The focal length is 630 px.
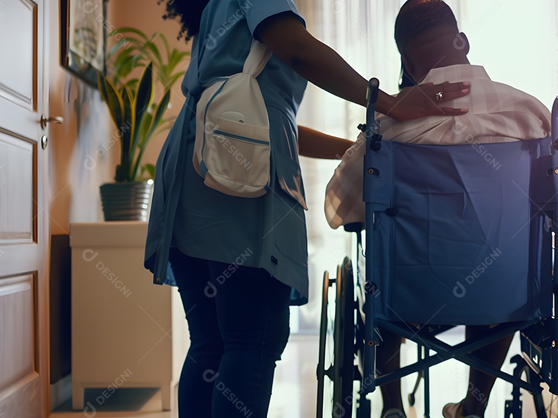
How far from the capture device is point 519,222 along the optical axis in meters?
1.22

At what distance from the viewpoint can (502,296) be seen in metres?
1.22

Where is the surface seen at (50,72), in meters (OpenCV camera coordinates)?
(-0.85, -0.51, 2.36)

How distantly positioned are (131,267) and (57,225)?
35 cm

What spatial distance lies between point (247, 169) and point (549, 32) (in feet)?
11.4

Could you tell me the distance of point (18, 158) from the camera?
1.99 metres

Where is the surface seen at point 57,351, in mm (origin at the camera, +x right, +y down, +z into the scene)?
(-815, 525, 2326)

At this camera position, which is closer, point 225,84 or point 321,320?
point 225,84

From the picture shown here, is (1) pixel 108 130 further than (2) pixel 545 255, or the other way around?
(1) pixel 108 130

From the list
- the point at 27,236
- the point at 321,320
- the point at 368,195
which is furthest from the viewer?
the point at 27,236

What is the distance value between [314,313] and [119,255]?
1810 millimetres

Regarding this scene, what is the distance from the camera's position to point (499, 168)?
1.22m

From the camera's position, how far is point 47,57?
7.34ft

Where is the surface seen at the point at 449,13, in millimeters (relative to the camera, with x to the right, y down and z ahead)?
(385, -443, 1409)

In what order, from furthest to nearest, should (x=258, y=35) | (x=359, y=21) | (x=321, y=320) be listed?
(x=359, y=21) > (x=321, y=320) > (x=258, y=35)

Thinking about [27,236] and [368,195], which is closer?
[368,195]

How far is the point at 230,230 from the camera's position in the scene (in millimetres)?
988

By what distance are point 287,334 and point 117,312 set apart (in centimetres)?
139

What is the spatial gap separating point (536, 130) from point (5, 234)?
150 cm

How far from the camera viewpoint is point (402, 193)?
4.06 ft

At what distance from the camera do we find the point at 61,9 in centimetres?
248

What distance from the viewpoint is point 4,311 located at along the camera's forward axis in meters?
1.86

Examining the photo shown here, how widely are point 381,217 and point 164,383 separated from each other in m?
1.31
